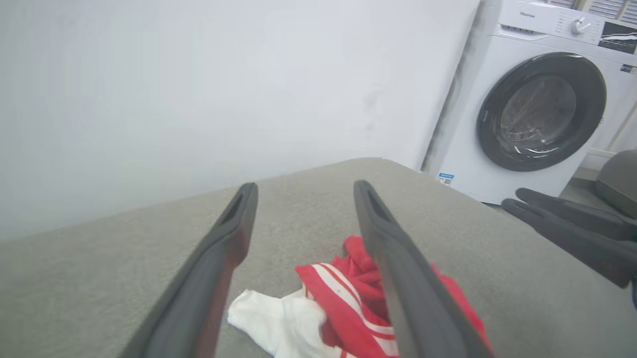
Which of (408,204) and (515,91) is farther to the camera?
(515,91)

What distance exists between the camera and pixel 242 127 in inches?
22.54

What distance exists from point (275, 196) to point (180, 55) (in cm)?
31.4

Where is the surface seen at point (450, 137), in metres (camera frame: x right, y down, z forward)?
(0.643, -0.166, 1.174)

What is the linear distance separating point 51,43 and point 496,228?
0.770m

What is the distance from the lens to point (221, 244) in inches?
2.84

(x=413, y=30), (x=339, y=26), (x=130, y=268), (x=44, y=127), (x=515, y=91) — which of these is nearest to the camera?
(x=130, y=268)

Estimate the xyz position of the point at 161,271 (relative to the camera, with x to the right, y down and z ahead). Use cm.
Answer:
(-16.5, 10.6, 25.6)

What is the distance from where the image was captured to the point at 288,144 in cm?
67.4

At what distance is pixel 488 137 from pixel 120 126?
53.89 inches

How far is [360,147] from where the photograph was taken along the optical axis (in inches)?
34.40

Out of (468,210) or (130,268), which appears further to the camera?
(468,210)

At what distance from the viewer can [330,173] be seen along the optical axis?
0.534 meters

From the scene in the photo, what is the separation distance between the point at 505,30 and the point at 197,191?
3.765 feet

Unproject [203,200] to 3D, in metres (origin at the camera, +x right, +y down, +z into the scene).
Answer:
(-0.182, 0.047, 0.393)

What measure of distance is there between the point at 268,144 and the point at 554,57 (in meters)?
1.229

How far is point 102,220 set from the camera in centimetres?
33.3

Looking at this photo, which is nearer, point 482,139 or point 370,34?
point 370,34

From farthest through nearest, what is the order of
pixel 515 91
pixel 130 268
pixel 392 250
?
pixel 515 91, pixel 130 268, pixel 392 250

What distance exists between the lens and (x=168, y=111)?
467mm

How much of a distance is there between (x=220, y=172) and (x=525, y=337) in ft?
1.940

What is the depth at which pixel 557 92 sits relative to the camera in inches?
43.03

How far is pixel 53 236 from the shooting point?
291mm
